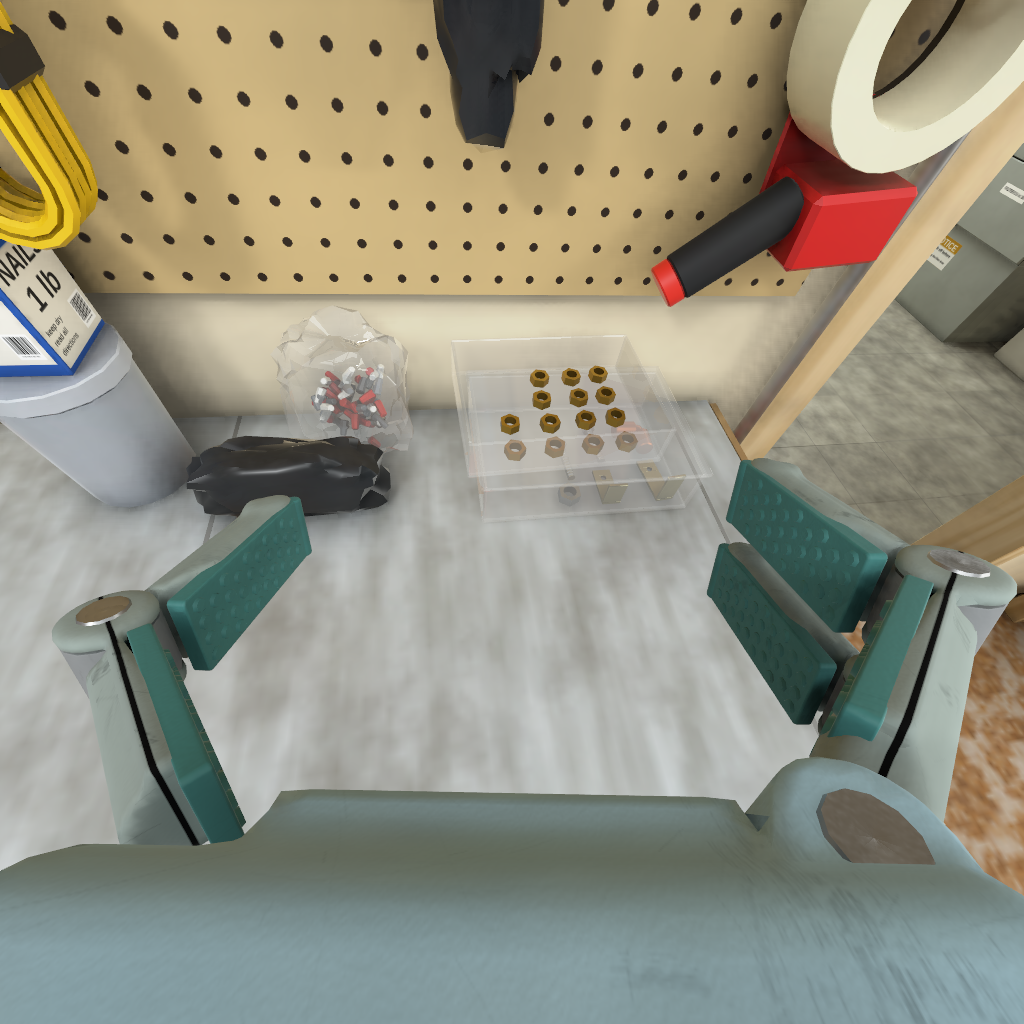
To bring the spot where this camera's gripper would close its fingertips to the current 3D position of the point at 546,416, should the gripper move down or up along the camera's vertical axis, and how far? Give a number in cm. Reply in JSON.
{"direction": "up", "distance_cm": 9.0}

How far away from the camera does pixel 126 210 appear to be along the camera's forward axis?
0.944 ft

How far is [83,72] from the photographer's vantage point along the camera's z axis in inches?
9.31

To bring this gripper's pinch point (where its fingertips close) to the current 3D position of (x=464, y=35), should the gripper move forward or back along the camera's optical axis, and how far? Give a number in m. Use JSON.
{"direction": "forward", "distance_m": 0.061}

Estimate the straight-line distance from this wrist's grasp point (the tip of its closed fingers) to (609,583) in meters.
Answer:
0.27

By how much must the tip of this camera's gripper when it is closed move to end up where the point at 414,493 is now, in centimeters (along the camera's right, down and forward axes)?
(-9.2, -2.2, 29.0)

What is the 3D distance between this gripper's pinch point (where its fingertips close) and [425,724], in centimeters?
23.8

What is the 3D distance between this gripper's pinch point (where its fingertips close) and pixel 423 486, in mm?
309

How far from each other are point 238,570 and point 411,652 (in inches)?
10.05

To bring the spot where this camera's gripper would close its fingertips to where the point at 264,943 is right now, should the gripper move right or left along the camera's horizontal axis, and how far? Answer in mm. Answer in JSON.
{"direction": "left", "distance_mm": 16}

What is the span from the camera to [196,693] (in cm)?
30.9

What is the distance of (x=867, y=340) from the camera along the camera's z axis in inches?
95.43

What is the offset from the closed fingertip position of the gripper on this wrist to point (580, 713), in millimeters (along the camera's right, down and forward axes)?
(49, 141, 193)

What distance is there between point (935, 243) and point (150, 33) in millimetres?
588

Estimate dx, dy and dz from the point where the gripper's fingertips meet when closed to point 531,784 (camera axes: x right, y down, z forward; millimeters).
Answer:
(12, 176, 165)

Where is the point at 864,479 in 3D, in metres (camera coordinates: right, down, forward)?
(1.437, -0.132, 1.821)

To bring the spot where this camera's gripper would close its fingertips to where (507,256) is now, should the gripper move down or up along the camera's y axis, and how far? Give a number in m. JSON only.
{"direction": "up", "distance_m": 0.202}

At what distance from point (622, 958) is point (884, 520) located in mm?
2195

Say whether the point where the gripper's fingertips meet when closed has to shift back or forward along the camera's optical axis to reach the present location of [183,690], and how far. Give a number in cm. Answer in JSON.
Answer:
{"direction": "back", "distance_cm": 6.2}

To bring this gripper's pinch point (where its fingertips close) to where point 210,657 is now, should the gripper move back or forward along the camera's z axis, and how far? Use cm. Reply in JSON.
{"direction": "back", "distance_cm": 3.9}
